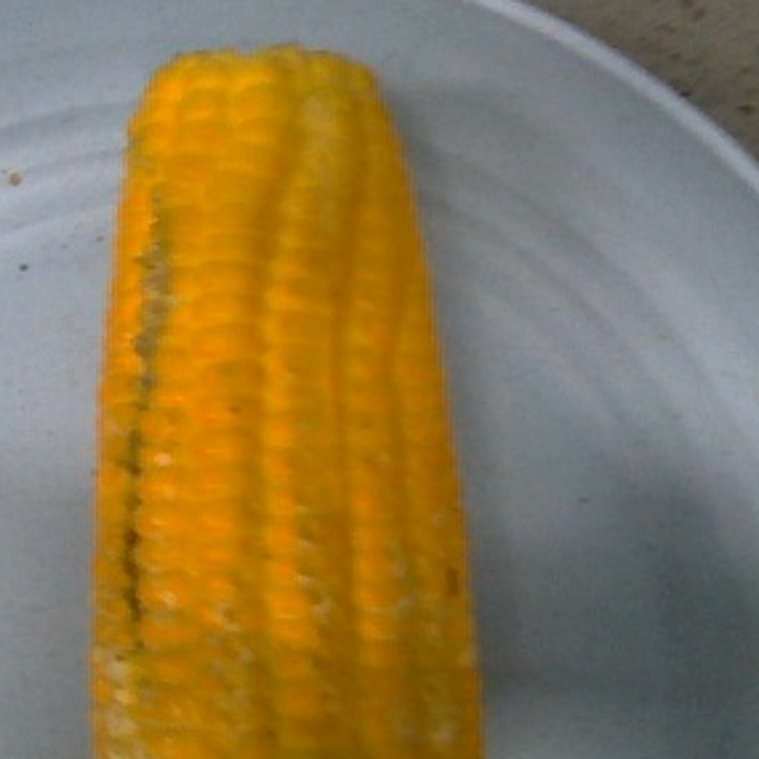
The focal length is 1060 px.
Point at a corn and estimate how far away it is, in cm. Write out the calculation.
Location: (283, 661)
Opposite edges: (98, 575), (465, 561)
Size in the image = sqrt((465 - 98)**2 + (575 - 561)**2) = 367 px
Actual size ~ 4.5 cm
Depth = focal length * actual size / size in the image = 1060 * 4.5 / 367 = 13.0 cm
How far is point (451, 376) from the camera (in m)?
0.165
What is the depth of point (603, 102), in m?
0.150
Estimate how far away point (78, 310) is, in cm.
17.1
